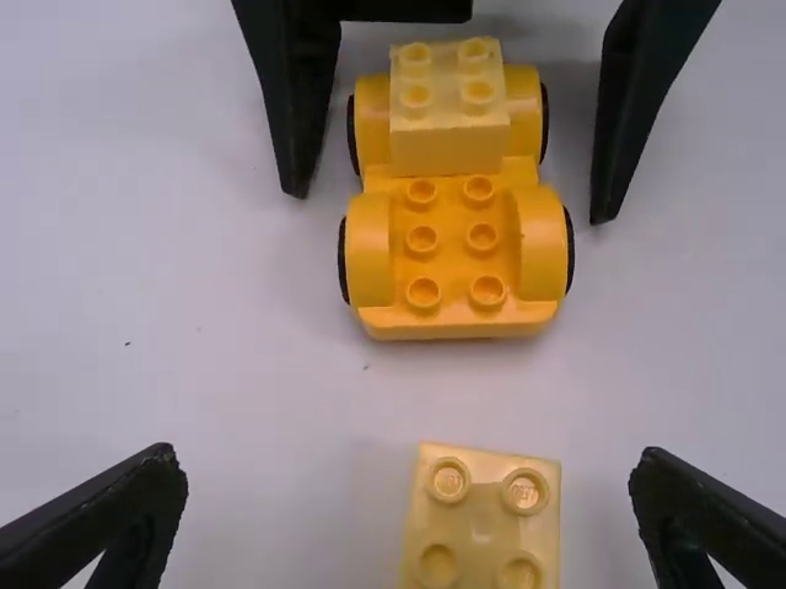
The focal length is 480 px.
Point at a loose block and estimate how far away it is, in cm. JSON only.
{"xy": [485, 529], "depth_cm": 10.1}
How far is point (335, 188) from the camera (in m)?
0.170
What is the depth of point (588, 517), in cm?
11.8
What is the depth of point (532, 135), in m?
0.141
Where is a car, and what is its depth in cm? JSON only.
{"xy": [453, 263], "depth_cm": 12.9}
